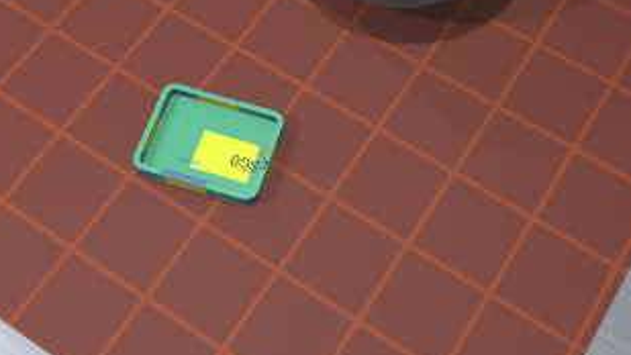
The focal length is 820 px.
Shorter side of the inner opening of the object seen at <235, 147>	6 cm
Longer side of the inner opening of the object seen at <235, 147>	7 cm
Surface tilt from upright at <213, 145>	90°
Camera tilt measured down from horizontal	67°
